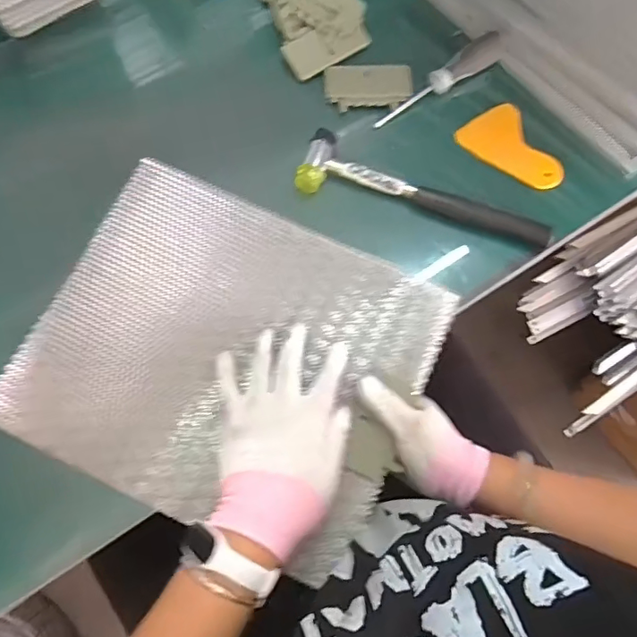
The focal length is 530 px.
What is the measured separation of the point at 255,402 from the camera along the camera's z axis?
1.432ft

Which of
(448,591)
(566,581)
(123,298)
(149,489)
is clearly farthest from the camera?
(123,298)

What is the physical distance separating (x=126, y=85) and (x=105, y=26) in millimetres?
73

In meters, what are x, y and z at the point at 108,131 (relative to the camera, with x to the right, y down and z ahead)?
(-0.285, -0.253, 0.718)

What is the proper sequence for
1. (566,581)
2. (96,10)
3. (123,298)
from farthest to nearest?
(96,10) → (123,298) → (566,581)

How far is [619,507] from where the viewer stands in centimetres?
40.5

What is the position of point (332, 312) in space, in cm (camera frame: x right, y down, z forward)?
(1.3, -0.5, 47.9)

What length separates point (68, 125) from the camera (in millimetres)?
681

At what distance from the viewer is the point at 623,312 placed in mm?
646

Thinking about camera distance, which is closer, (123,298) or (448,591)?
(448,591)

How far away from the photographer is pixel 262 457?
414 millimetres

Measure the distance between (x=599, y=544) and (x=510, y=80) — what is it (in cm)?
45.8

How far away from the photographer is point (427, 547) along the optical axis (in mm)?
320

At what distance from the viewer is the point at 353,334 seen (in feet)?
1.558

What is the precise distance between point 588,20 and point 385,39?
0.902 ft

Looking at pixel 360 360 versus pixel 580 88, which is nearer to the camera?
pixel 360 360

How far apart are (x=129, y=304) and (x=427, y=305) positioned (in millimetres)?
274

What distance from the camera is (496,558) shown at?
0.282m

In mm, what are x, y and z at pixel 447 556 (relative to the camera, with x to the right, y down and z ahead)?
(74, 137, 303)

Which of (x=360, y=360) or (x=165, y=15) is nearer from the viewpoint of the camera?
(x=360, y=360)

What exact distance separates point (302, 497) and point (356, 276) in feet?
0.663

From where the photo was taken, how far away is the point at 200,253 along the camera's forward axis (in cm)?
50.4

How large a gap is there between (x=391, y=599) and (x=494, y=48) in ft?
1.668
